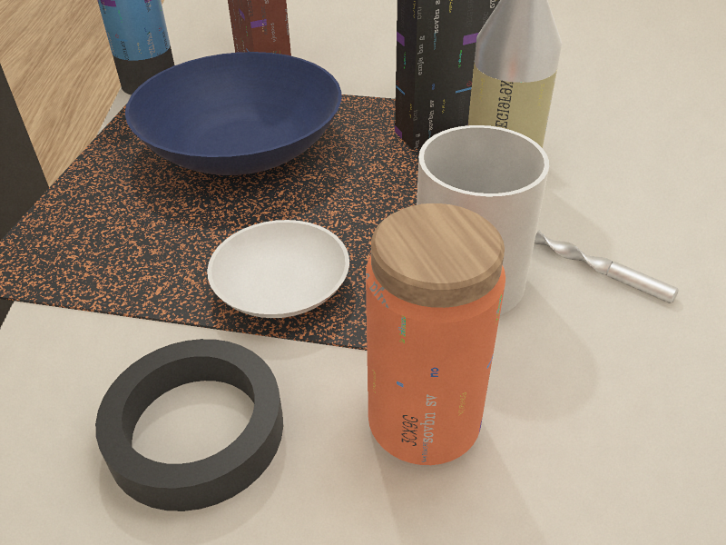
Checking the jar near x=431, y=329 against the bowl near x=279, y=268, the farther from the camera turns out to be the bowl.
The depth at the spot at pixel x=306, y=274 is 50 cm.
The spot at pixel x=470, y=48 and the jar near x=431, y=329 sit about 36 cm from each other.
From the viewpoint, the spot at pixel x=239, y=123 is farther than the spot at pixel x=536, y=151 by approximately 23 cm.
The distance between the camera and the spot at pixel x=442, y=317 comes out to 31 cm.
